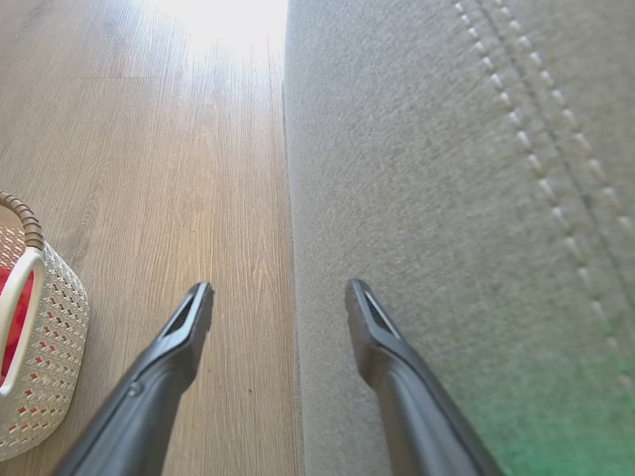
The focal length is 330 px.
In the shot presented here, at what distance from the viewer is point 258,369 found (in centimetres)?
34.6

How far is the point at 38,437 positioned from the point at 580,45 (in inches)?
15.22

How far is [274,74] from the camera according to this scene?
0.557 m

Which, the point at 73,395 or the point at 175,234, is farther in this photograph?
the point at 175,234

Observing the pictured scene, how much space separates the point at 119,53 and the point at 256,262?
47.7 cm

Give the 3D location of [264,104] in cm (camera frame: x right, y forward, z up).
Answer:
(-8.6, 52.4, 21.8)

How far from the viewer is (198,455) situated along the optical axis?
303 millimetres

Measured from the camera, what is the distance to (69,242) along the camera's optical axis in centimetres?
37.3

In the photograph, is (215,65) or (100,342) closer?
(100,342)

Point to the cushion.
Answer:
[447, 166]

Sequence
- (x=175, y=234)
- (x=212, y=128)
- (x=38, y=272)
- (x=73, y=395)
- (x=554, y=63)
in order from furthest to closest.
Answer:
(x=212, y=128)
(x=175, y=234)
(x=73, y=395)
(x=38, y=272)
(x=554, y=63)

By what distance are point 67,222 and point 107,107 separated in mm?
211

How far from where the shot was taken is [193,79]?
1.730ft

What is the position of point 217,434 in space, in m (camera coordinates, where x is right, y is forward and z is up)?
(-0.099, 0.314, -0.196)

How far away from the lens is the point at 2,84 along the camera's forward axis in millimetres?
477

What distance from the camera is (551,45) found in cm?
8.6

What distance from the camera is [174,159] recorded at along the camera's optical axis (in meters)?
0.450

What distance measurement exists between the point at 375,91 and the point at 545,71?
0.072m
